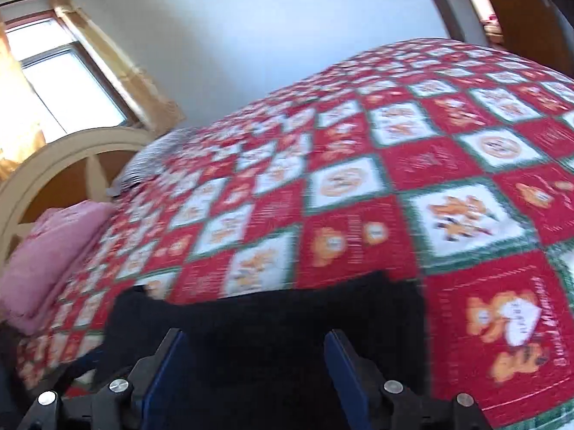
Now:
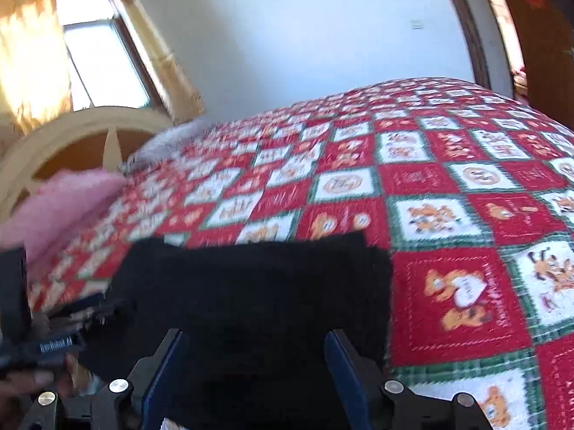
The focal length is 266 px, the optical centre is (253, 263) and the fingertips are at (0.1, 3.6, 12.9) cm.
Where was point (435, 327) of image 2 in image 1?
[485, 381]
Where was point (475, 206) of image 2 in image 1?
[505, 191]
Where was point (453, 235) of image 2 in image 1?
[492, 240]
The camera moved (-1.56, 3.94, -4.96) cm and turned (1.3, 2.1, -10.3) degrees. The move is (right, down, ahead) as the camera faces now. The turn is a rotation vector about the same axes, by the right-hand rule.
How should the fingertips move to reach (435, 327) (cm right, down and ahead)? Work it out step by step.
In image 1: (485, 381)
Lens distortion: too large to triangulate
Depth by eye ≈ 13.4 cm
Right of the camera ≈ 11.4 cm
Down from the camera ≈ 4.0 cm
From the fingertips = (right, down, depth) − fingertips = (11.4, 4.0, 13.4) − (0.1, 3.6, 12.9) = (11.3, 0.4, 0.5) cm
Between the fingers? no
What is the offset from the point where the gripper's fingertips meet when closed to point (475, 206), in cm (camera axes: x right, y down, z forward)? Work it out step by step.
In image 1: (505, 191)
Lens distortion: too large to triangulate
Depth by eye ≈ 19.3 cm
Right of the camera ≈ 22.4 cm
Down from the camera ≈ -5.8 cm
From the fingertips = (right, down, depth) − fingertips = (22.4, -5.8, 19.3) − (0.1, 3.6, 12.9) = (22.3, -9.4, 6.4) cm
Between the fingers? no
